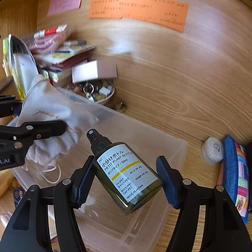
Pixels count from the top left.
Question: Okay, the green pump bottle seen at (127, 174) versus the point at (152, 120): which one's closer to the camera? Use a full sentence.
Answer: Between the green pump bottle seen at (127, 174) and the point at (152, 120), the one closer to the camera is the green pump bottle seen at (127, 174).

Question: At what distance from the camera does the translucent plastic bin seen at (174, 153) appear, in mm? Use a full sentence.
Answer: From where the picture was taken, the translucent plastic bin seen at (174, 153) is about 169 mm away.

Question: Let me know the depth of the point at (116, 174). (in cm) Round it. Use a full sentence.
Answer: The distance between the lens and the point at (116, 174) is 8 cm.

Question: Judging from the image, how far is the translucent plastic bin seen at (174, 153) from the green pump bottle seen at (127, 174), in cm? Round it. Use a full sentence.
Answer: Measured point to point, the translucent plastic bin seen at (174, 153) and the green pump bottle seen at (127, 174) are 12 cm apart.

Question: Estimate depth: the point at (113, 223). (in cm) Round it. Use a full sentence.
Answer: The distance between the lens and the point at (113, 223) is 13 cm.

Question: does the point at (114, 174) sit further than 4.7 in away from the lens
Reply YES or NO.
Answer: NO

